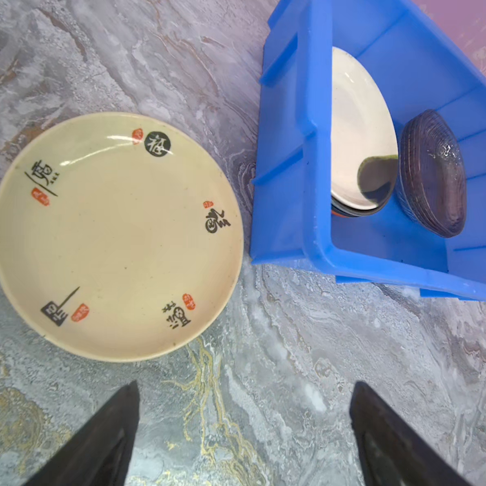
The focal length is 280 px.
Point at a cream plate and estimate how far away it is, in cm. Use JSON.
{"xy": [114, 236], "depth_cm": 18.6}
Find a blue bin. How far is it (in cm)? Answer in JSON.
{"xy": [284, 170], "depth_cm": 19.6}
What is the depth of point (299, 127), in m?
0.165
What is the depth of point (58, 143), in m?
0.167
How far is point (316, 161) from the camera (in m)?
0.157
